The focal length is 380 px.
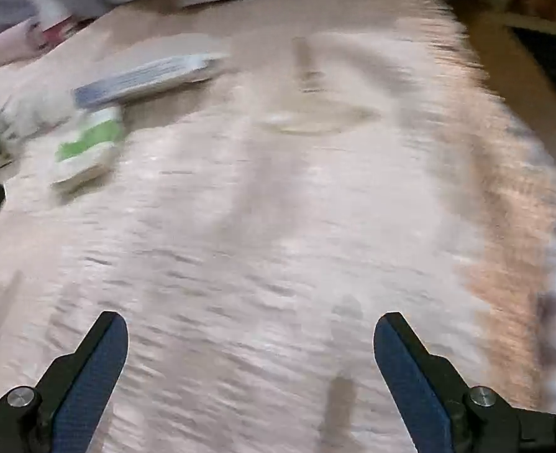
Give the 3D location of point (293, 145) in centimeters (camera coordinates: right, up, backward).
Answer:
(0.9, 4.5, -21.1)

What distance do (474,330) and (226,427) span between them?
9.4 cm

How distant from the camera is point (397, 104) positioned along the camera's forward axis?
20.7 centimetres

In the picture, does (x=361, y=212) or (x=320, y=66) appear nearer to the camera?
(x=361, y=212)

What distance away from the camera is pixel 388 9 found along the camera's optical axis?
0.250m

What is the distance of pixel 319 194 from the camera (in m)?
0.182

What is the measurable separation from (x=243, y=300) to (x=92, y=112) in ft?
0.702

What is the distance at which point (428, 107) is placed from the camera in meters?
0.197

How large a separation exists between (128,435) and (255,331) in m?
0.065

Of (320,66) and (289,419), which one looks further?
(320,66)

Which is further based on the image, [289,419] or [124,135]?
[124,135]

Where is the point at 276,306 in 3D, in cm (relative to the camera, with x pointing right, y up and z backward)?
(0.0, -3.1, -14.8)

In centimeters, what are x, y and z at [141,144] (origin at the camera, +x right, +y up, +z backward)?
(-9.6, 5.8, -25.6)

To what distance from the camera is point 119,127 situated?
0.265m

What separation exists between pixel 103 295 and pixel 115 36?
33.9 cm

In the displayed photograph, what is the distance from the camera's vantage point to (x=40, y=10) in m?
0.394

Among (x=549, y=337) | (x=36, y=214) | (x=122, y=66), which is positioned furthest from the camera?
(x=122, y=66)

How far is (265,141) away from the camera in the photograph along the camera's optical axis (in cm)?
21.9

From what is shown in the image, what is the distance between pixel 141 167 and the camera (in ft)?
0.786

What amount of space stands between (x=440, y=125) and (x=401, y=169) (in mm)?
38

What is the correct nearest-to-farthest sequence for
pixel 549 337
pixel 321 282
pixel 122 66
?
pixel 549 337
pixel 321 282
pixel 122 66

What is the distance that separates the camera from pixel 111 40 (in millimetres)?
374

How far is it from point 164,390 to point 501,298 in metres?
0.131
